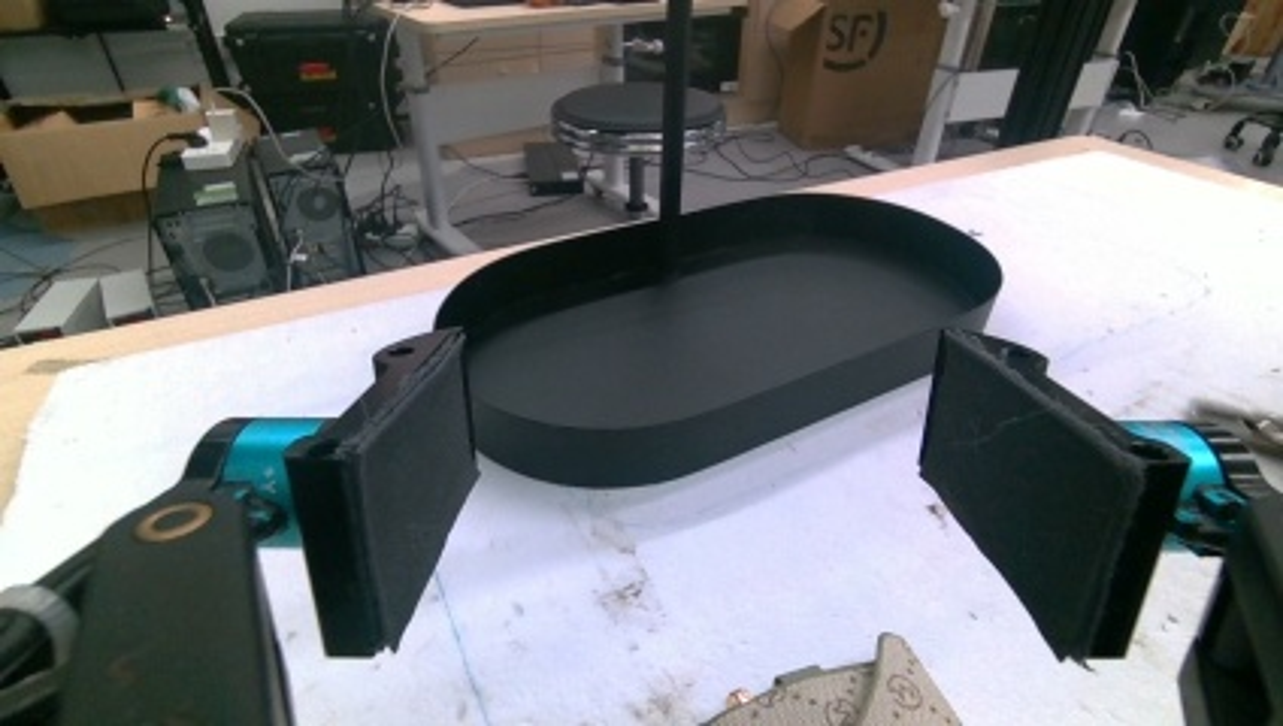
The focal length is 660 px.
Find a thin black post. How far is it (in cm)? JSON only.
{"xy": [1075, 37], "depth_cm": 126.0}
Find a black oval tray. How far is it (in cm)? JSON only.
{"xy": [676, 340], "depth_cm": 33.1}
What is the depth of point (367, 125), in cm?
246.6
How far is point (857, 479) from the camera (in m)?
0.257
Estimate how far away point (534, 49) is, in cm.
200.0
